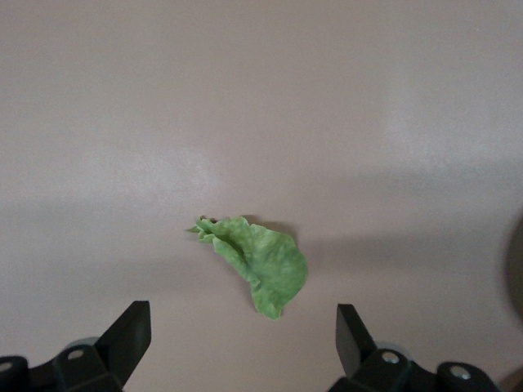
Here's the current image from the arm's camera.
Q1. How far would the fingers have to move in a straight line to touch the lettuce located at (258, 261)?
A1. 15.3 cm

